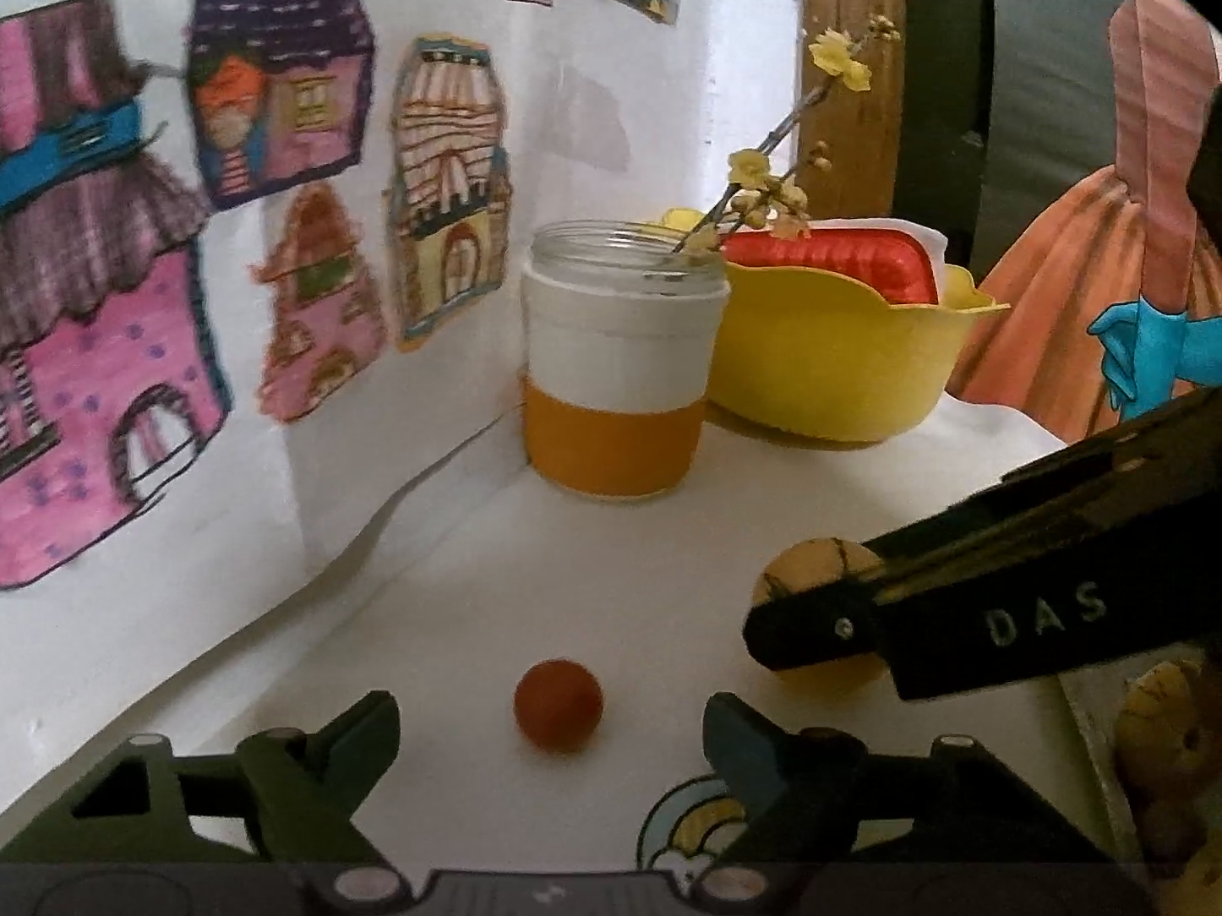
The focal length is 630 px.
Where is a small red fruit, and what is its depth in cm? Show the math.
Pixel: (560, 706)
Opposite edges: (558, 659), (558, 755)
Size in the image = 755 - 659 = 96 px
Actual size ≈ 2.6 cm
Depth = focal length · actual size / size in the image = 630 · 2.6 / 96 = 17.1 cm
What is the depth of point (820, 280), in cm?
22.6
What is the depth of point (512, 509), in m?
0.257
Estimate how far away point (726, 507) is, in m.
0.267
